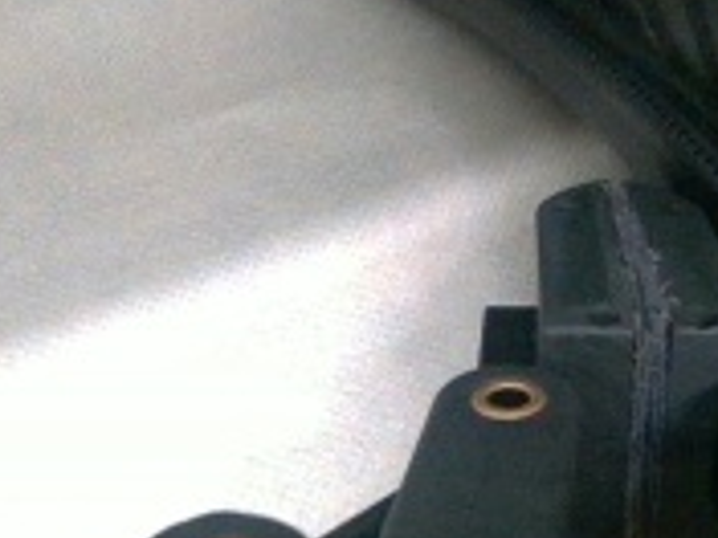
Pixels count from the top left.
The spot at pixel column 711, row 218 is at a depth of 89 mm.
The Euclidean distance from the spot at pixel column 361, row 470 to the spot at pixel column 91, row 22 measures 92 mm.
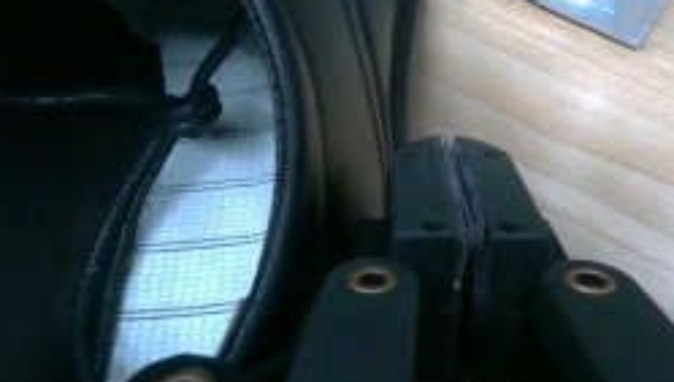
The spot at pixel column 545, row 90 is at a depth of 173 mm.
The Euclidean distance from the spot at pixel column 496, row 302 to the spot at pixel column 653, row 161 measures 106 mm.
